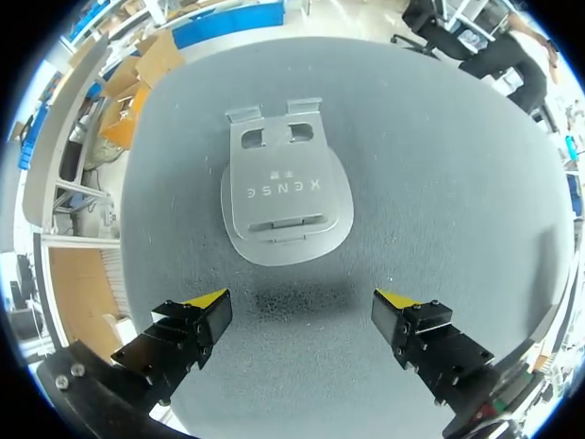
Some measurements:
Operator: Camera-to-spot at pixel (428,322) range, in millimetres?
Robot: About 57 mm
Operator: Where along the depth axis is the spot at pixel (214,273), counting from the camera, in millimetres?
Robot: About 127 mm
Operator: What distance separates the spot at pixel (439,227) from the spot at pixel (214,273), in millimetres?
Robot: About 174 mm
